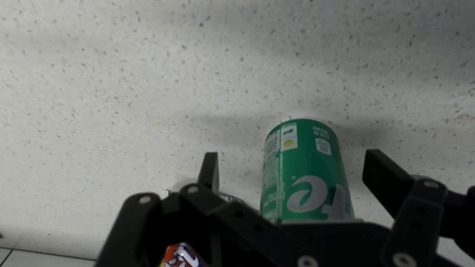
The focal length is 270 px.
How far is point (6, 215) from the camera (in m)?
0.37
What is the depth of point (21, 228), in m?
0.40
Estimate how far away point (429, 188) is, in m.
0.11
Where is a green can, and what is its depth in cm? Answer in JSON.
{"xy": [306, 163], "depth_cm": 17.0}
